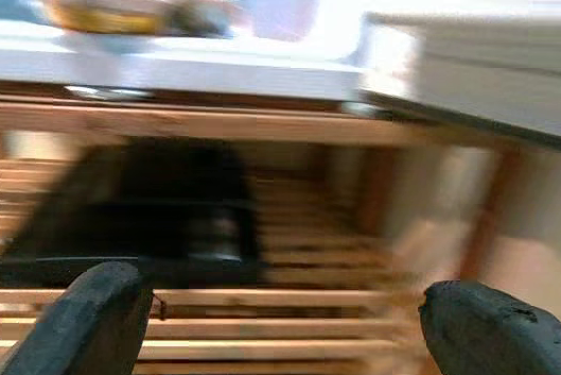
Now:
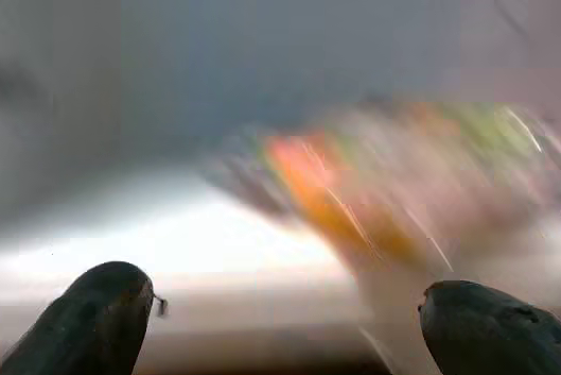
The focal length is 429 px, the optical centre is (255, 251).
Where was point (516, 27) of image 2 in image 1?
out of view
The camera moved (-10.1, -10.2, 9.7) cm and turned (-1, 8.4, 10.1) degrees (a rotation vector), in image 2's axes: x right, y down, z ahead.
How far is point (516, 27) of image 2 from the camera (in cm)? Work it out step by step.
Same point in image 1: out of view, so can't triangulate
Depth ≈ 30.3 cm
